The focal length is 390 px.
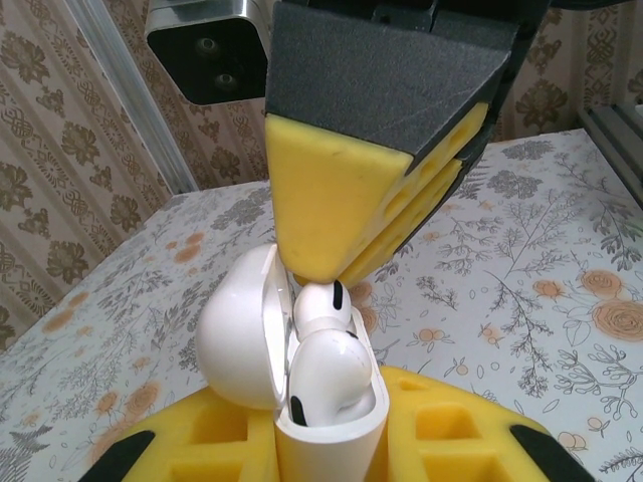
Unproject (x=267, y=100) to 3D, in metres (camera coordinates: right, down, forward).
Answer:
(-0.013, -0.032, 0.088)

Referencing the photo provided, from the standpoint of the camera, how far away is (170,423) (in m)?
0.065

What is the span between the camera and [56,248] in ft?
1.943

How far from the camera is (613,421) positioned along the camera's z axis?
0.227 metres

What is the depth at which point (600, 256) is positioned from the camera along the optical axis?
0.332 m

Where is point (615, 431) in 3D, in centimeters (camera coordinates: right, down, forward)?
(16.6, 10.9, 22.2)

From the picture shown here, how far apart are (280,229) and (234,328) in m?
0.038

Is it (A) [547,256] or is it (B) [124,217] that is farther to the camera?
(B) [124,217]

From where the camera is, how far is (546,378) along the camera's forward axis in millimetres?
259

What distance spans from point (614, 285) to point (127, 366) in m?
0.445

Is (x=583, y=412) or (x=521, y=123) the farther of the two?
(x=521, y=123)

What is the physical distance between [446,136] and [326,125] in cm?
2.7

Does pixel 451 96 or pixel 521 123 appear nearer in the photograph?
pixel 451 96

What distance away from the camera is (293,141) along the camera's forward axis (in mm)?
85

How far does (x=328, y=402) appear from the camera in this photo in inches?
2.64

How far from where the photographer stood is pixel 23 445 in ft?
1.131

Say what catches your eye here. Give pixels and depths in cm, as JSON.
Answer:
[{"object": "charging case", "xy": [241, 335], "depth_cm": 6.1}]

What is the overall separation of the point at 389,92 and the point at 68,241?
674 mm
